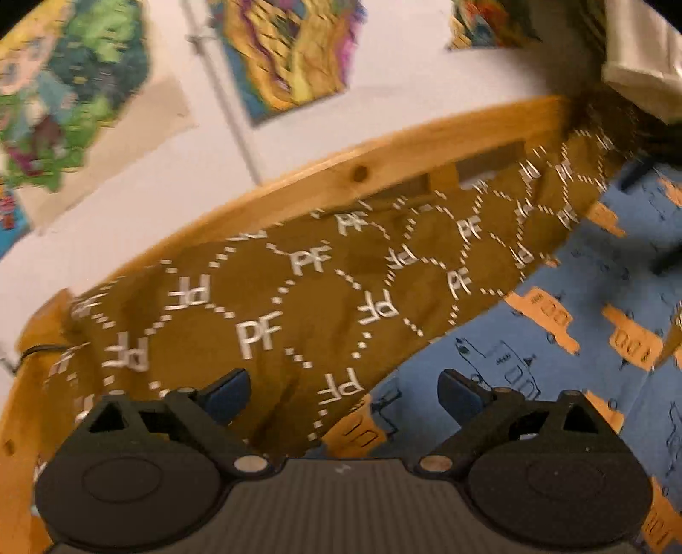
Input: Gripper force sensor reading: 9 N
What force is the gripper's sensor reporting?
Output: The gripper's force sensor reports 9 N.
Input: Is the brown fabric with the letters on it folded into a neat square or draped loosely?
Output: It is draped loosely.
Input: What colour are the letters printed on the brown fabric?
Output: White or cream
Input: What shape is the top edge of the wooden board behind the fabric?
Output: It is gently curved, like an arch.
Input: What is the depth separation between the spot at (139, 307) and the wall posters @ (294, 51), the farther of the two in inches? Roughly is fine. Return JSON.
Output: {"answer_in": 3}
